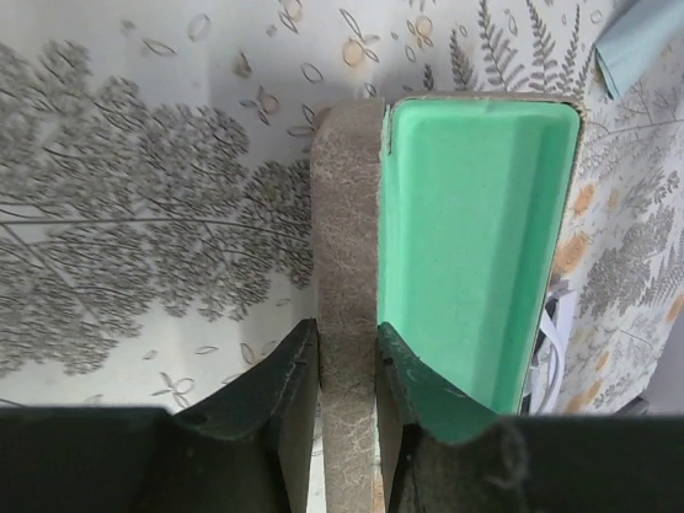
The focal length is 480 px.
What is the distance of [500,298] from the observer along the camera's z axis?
0.631 ft

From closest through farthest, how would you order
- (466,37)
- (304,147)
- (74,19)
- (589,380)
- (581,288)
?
(74,19) → (304,147) → (466,37) → (581,288) → (589,380)

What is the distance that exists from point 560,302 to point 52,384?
0.272 metres

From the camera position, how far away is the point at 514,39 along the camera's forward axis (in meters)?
0.210

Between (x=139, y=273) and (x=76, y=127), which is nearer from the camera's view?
(x=76, y=127)

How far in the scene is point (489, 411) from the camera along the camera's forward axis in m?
0.076

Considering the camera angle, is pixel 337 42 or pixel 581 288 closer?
pixel 337 42

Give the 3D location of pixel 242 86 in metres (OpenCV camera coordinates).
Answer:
(-0.029, -0.050, 0.143)

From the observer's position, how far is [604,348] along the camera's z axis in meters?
0.441

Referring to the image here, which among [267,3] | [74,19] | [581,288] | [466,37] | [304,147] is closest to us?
[74,19]

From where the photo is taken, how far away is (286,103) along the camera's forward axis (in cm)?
15.4

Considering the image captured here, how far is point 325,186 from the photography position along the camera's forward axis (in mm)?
114

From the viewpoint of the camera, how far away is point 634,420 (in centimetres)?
3.3

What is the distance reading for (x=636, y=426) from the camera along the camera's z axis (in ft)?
0.106

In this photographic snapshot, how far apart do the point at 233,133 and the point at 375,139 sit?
5.6cm

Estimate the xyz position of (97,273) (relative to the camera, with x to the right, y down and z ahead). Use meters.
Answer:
(-0.069, 0.005, 0.137)

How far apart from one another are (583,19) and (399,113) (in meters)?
0.145

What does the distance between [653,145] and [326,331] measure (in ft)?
1.084

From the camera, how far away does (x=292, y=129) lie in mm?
159

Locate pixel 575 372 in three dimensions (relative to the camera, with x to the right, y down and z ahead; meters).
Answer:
(0.206, 0.102, 0.414)

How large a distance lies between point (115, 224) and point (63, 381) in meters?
0.050

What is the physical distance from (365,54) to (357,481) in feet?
0.464
